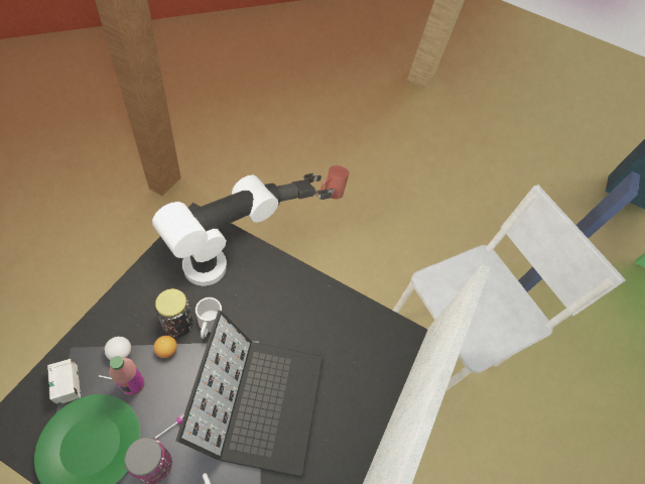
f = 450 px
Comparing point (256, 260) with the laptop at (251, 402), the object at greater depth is point (256, 260).
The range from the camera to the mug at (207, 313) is 1.35 m.
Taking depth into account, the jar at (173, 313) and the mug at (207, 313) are 0.18 m apart.
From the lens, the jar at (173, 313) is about 1.18 m away.
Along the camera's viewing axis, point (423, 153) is 2.83 m out.
